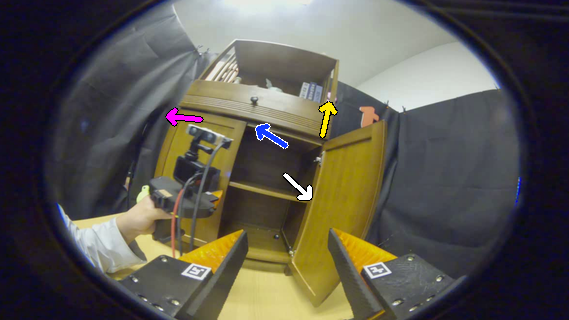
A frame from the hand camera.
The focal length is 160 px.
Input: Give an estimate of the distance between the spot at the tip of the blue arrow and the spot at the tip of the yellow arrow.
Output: about 30.7 centimeters
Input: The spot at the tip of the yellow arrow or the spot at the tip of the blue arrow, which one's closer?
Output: the spot at the tip of the blue arrow
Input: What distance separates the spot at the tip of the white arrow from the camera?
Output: about 48.7 centimeters
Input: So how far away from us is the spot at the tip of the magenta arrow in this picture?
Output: about 68.5 centimeters
